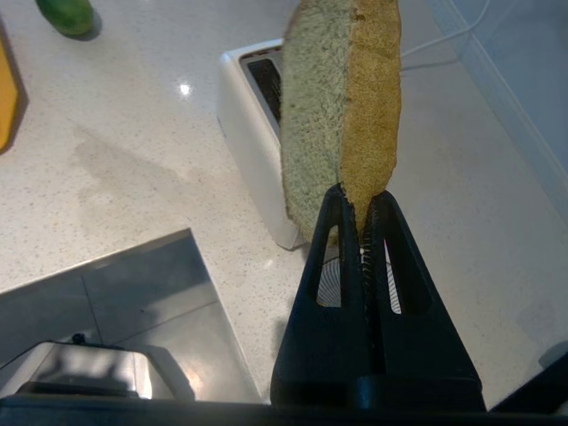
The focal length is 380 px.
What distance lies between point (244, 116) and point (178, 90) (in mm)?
227

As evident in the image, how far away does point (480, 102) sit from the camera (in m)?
0.722

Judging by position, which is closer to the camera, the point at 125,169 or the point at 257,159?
the point at 257,159

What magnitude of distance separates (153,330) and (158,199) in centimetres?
88.3

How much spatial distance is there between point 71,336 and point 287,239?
1.035 metres

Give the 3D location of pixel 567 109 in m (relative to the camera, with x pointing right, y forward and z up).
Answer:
(0.486, 0.604, 0.179)

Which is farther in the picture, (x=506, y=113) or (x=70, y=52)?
(x=506, y=113)

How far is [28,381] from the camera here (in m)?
0.994

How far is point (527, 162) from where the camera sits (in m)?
0.687

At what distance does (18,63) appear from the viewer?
580 millimetres

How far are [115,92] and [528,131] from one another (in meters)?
0.720

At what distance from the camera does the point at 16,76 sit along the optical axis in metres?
0.573

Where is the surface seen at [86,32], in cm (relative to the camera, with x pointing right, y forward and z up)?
(-30.4, 61.7, 27.9)

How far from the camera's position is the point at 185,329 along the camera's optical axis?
1.298 metres

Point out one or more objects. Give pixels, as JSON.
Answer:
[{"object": "pale green bread", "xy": [336, 113]}]

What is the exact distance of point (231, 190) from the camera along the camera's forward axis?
0.567 m

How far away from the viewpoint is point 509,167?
2.222 feet

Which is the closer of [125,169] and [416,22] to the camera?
[125,169]
